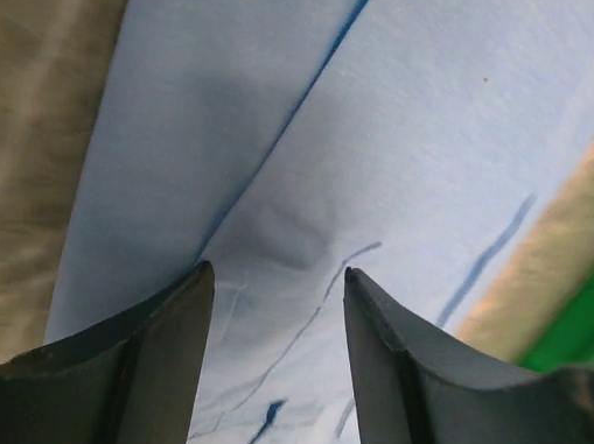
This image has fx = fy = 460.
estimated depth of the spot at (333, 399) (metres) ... 0.253
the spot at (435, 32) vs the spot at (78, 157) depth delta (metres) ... 0.037
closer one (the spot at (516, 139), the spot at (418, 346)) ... spot at (418, 346)
